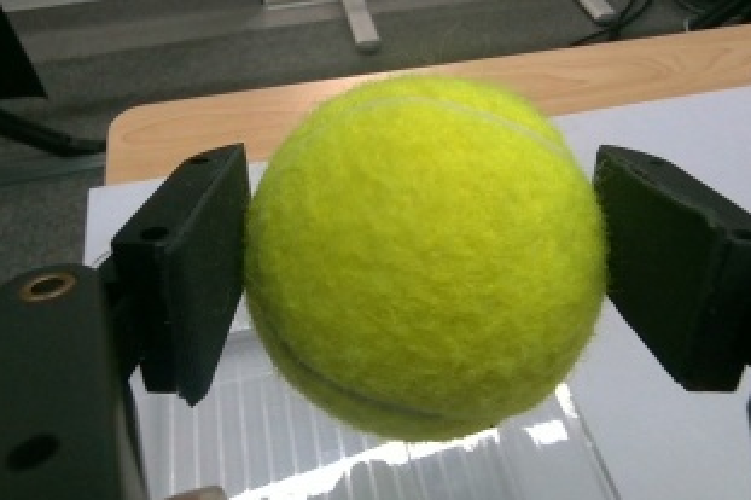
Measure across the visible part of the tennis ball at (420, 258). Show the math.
Actual span: about 6.7 cm
Endpoints: (247, 258), (604, 258)
Span in the image = 604 - 247 = 357 px
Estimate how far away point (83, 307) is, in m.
0.069
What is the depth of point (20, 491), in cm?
4.6
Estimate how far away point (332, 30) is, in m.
1.602
